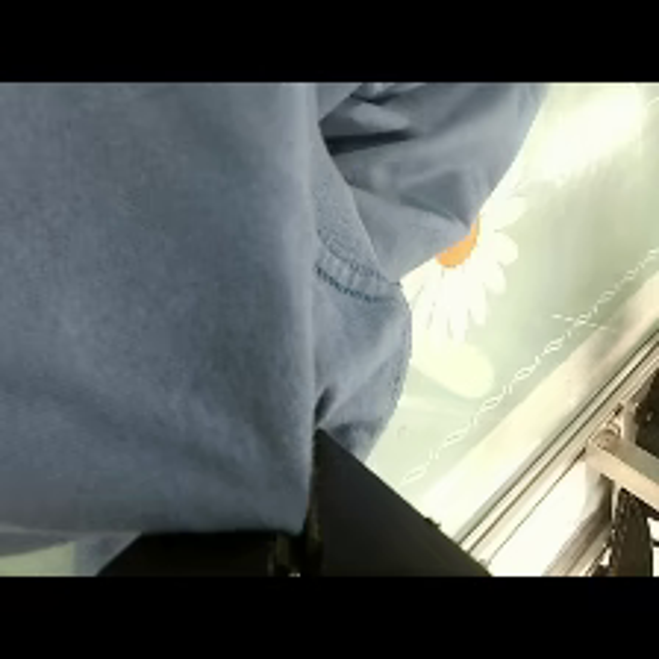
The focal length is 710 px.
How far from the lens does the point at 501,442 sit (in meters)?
0.40

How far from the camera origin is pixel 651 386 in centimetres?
52.8

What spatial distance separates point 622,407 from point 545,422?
107mm

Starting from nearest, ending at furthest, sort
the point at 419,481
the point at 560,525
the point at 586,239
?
the point at 419,481, the point at 586,239, the point at 560,525

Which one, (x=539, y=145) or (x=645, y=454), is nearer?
(x=539, y=145)

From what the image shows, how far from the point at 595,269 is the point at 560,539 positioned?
19.6 centimetres

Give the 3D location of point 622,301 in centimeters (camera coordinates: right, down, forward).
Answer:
(21.0, -2.6, 47.0)

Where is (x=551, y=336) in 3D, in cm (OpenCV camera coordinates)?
(14.2, -0.2, 40.9)

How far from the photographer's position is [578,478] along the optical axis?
0.49m

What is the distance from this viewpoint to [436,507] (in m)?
0.37

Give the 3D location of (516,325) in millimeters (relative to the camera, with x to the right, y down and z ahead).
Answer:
(111, -8, 377)

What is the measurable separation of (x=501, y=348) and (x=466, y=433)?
0.05 meters

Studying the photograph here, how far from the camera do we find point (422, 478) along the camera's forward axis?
0.35m

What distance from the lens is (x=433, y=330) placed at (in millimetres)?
324

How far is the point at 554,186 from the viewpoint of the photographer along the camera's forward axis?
369 mm

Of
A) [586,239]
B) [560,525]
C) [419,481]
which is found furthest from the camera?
[560,525]

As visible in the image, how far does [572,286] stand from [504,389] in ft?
0.26

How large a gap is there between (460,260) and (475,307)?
30mm

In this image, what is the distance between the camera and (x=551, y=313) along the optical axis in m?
0.40

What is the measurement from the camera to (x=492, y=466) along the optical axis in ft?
1.31

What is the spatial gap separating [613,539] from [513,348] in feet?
0.81

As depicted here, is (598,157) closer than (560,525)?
Yes

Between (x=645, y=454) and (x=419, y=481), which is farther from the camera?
(x=645, y=454)
